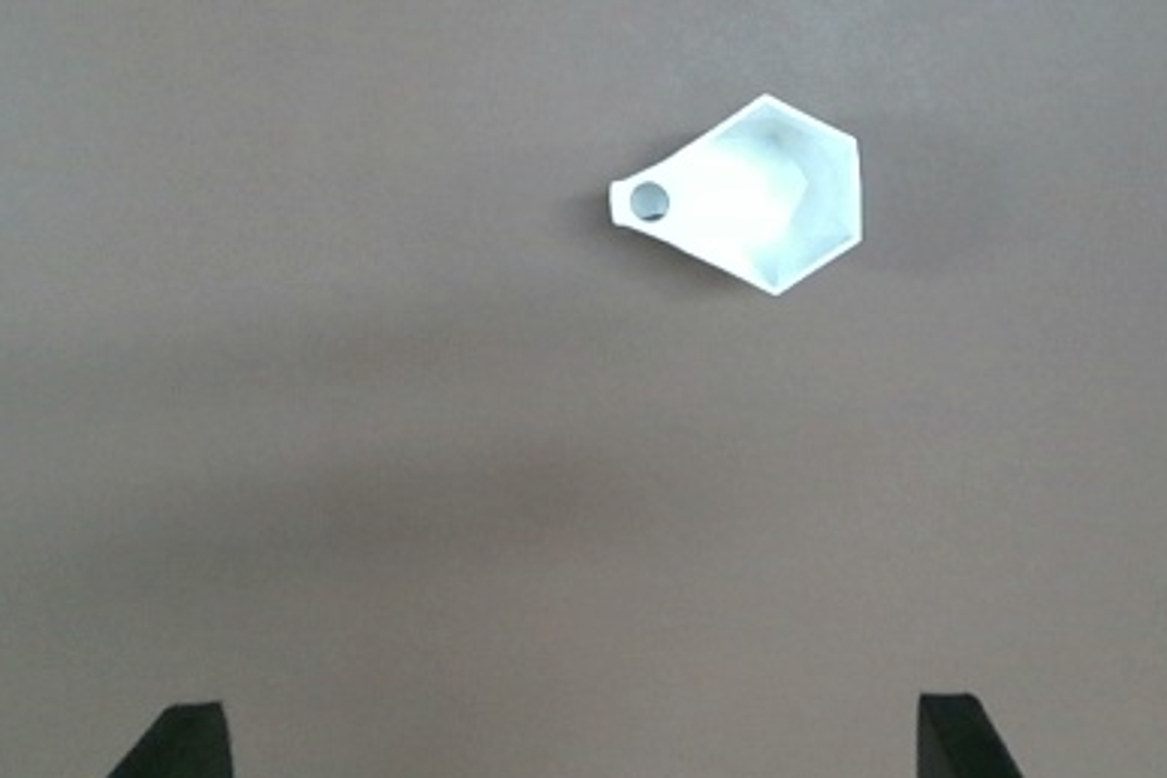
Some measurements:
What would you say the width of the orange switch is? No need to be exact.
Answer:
not in the image
